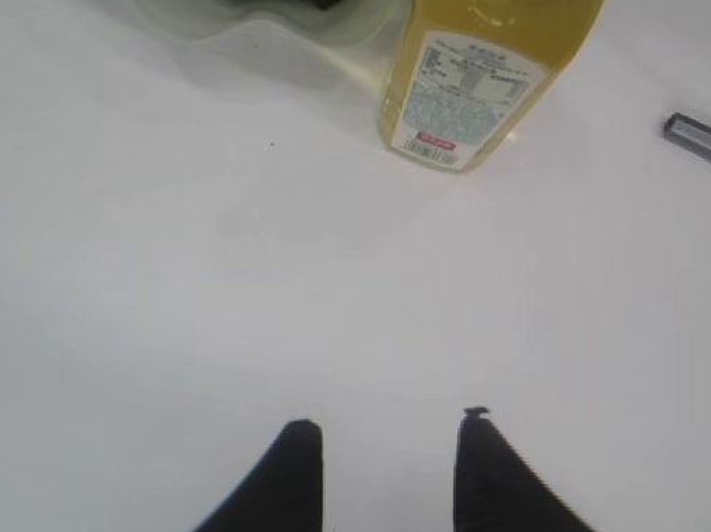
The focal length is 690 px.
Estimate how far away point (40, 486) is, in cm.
30.6
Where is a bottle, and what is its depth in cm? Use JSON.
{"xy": [489, 55], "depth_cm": 22.9}
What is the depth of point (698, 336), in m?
0.35
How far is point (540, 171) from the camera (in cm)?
35.3
